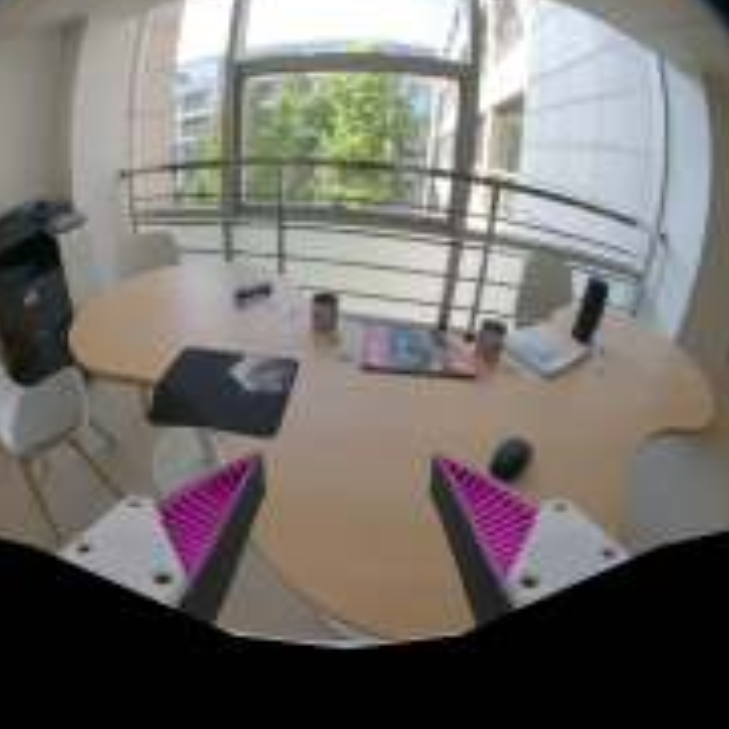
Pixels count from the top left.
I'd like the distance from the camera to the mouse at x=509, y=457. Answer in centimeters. Maybe 55.6 cm.
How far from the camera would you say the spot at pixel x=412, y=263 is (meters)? Estimated at 2.157 m.
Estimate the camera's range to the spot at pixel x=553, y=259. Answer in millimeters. Estimated at 1633 mm.
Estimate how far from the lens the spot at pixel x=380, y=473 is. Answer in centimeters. That's 56.4 cm.
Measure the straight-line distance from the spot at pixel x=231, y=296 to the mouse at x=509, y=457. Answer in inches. Roughly 36.7 in.
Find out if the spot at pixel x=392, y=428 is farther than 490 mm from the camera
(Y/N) Y
